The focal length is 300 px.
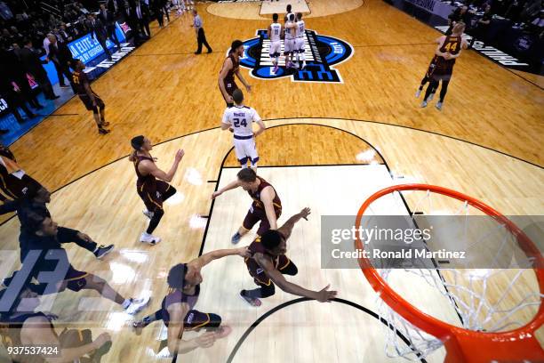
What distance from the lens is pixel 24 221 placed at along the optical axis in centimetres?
333

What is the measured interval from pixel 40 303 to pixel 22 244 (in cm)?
99

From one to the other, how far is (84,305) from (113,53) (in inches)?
459

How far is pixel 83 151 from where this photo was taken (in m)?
6.68

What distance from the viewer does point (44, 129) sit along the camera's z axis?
7.55m

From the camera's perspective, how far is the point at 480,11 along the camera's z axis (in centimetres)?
1391

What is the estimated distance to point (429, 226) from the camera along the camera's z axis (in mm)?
4652

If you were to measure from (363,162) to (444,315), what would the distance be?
3.15 meters

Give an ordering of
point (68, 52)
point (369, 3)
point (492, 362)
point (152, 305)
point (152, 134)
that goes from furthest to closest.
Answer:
point (369, 3) → point (68, 52) → point (152, 134) → point (152, 305) → point (492, 362)

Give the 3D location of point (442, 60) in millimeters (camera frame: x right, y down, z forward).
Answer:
(3835, -2733, 6793)

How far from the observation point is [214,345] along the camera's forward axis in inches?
134

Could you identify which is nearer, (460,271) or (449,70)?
(460,271)

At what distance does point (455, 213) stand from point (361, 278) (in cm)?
209

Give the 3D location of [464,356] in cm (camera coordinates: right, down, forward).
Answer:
(129, 117, 203)

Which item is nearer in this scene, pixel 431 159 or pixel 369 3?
pixel 431 159

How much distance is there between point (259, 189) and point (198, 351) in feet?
6.37

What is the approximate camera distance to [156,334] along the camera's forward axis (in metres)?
3.55

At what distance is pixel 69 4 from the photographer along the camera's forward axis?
614 inches

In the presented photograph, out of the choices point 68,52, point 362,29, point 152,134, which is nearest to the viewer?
point 152,134

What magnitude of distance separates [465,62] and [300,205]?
9.06m

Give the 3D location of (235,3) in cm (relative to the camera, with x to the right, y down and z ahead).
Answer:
(-252, -1218, 2061)

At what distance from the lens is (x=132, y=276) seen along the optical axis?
164 inches

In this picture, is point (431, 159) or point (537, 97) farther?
point (537, 97)
